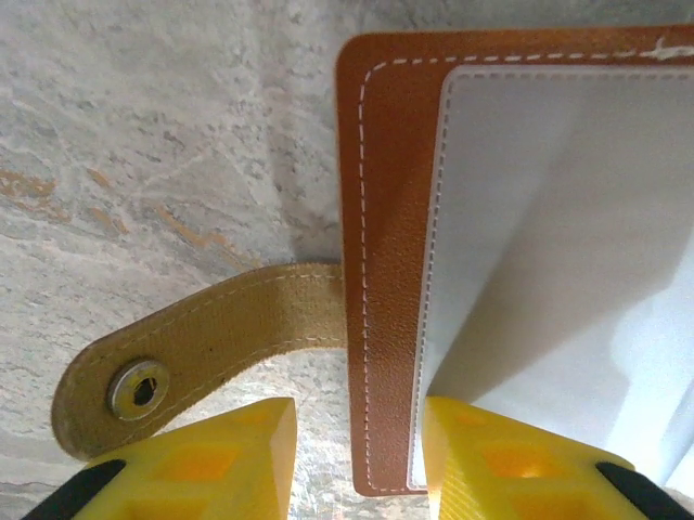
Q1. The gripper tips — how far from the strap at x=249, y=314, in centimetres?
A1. 3.3

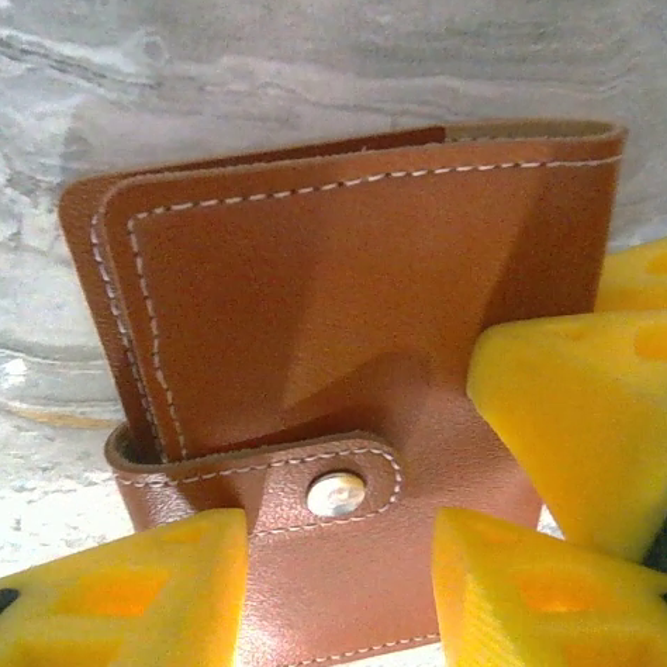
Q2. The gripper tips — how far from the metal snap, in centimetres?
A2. 0.9

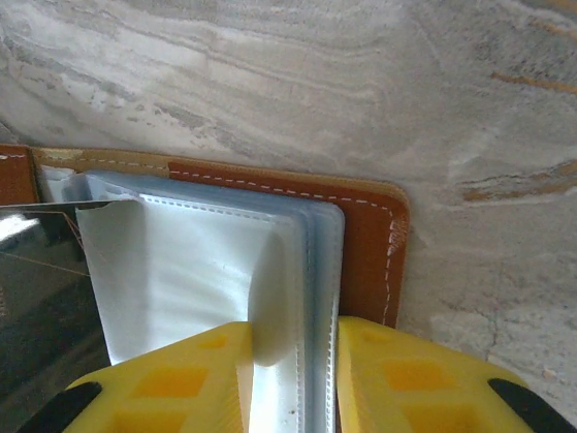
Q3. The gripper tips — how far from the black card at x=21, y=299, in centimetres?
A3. 6.6

